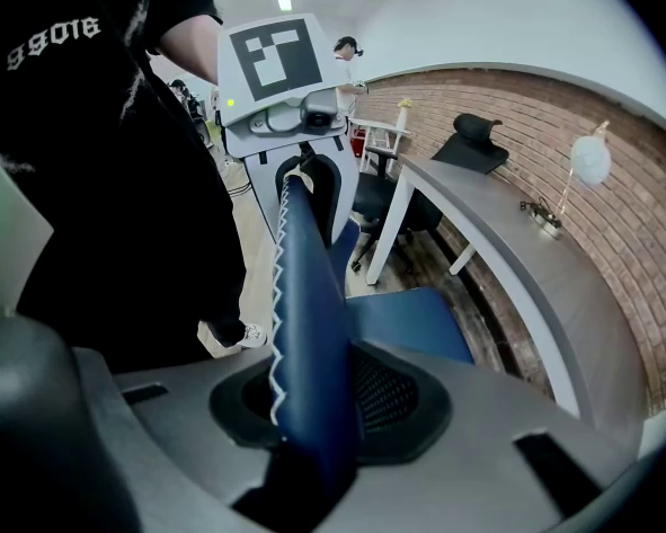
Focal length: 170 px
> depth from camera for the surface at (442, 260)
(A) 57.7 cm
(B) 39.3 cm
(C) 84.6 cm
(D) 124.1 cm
D
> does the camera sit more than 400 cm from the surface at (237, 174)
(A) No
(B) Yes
A
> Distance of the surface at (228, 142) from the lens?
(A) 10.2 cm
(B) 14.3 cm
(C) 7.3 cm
A
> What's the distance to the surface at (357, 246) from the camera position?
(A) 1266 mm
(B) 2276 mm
A
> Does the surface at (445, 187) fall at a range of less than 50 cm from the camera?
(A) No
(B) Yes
B
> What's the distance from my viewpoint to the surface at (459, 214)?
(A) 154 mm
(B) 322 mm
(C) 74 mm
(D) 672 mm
B
